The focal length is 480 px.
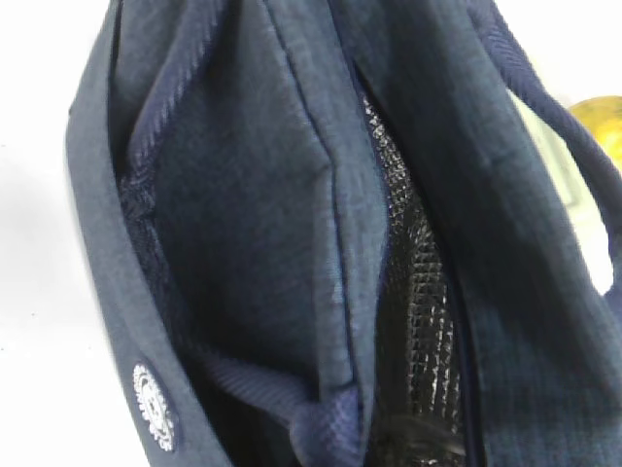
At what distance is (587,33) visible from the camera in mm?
465

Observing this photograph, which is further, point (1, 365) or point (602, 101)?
point (602, 101)

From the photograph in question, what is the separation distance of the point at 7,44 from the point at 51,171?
8.0cm

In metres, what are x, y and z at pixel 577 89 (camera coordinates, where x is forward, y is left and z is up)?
(0.434, -0.240, 0.115)

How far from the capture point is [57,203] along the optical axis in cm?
25.9

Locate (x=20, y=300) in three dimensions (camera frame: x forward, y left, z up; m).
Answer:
(0.241, 0.145, -0.041)

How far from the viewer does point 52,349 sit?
0.24m

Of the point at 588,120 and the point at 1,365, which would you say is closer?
the point at 1,365

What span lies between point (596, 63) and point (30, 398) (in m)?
0.52

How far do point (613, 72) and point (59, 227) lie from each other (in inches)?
19.41

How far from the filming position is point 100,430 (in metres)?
0.24

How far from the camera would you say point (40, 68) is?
27.5 cm

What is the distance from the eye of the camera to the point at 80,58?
285mm

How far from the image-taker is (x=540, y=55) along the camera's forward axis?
425 millimetres

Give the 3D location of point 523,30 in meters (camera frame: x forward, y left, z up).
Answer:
(0.425, -0.187, 0.165)

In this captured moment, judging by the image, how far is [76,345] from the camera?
0.799ft

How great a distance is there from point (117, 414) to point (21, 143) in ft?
0.50

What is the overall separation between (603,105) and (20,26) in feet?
1.16

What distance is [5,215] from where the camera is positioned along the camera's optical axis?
249 mm
